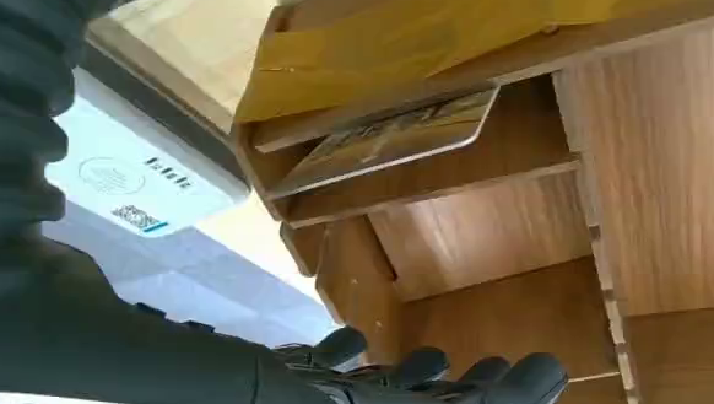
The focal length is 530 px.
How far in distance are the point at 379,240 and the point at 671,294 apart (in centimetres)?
13.0

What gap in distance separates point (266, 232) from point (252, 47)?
15.1 centimetres

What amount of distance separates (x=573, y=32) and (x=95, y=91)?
187mm

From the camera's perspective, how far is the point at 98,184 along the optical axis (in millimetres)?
277

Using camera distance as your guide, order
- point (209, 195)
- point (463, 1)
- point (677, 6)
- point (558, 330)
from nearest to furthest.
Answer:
point (677, 6) → point (463, 1) → point (558, 330) → point (209, 195)

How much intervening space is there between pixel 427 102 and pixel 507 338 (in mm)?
117

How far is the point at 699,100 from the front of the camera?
165 mm

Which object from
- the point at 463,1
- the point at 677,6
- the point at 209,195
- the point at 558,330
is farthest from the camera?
the point at 209,195

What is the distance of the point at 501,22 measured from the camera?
0.143 meters

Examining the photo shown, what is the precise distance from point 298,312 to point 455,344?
232.9cm

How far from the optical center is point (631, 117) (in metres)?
0.176

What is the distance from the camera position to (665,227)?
19.4cm

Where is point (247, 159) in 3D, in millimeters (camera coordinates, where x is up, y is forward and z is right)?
(13, 175, -34)

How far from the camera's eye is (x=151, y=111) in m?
0.245

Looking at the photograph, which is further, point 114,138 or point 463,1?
point 114,138

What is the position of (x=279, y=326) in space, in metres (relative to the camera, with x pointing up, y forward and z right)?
(-0.616, 2.657, -0.378)

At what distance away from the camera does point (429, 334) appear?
239 mm

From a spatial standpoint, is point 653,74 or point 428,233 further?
point 428,233

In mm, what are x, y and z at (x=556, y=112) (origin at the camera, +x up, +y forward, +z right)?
(26, 151, 58)

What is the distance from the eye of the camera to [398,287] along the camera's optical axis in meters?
0.254

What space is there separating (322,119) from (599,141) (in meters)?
0.099

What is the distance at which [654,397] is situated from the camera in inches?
7.86

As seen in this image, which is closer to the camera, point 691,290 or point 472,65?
point 472,65
